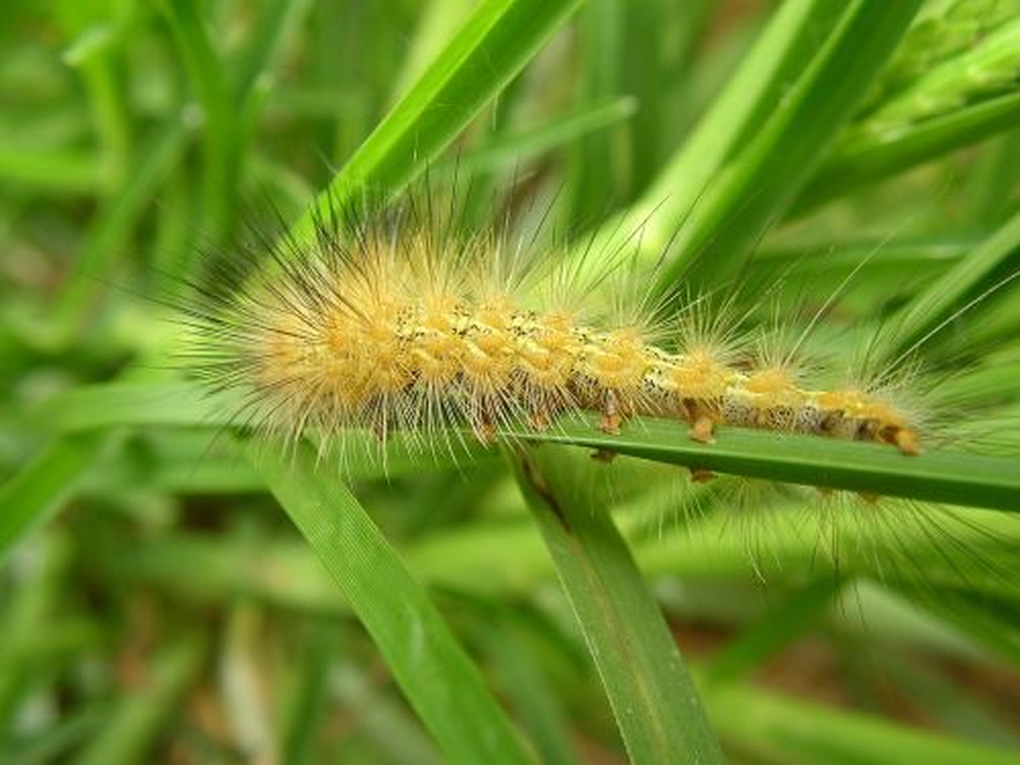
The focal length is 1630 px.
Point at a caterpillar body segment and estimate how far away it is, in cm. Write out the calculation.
Pixel: (482, 351)
Opposite edges: (207, 315), (916, 431)
Size in the image = √((916 − 207)² + (431 − 315)²) = 718 px
Actual size ≈ 3.8 cm
Depth = focal length × actual size / size in the image = 1630 × 3.8 / 718 = 8.6 cm
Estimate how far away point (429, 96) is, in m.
0.076
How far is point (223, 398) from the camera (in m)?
0.087
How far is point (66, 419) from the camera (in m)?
0.090
